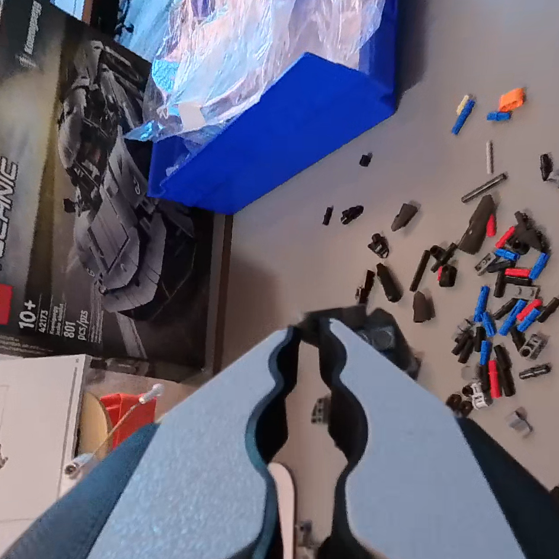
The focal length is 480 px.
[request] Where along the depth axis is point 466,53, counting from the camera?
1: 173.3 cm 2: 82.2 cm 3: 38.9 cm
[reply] 3
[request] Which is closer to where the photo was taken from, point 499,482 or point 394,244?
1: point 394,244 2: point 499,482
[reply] 2
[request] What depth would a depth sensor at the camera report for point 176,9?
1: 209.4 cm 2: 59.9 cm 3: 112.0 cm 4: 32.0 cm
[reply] 2
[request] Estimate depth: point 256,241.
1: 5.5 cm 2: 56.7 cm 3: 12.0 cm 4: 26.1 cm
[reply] 2
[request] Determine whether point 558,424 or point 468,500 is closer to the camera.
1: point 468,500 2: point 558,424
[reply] 1
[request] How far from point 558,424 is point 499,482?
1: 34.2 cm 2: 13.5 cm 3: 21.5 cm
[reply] 3
